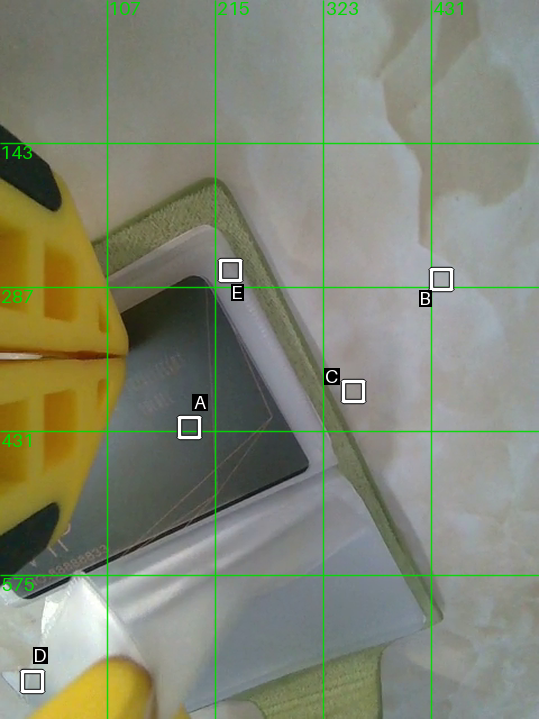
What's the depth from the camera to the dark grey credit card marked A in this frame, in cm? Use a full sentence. From the viewpoint of this photo, the dark grey credit card marked A is 11.0 cm away.
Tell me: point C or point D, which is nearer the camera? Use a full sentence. In the comparison between point C and point D, the closer to the camera is point C.
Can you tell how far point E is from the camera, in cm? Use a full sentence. The z-distance from the camera to point E is 9.6 cm.
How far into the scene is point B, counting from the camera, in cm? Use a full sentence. Relative to the camera, point B sits at a depth of 10.2 cm.
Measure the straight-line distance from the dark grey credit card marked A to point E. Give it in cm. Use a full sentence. The Euclidean distance from the dark grey credit card marked A to point E measures 4.0 cm.
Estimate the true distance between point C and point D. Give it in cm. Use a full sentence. The distance separating point C and point D is roughly 14.4 cm.
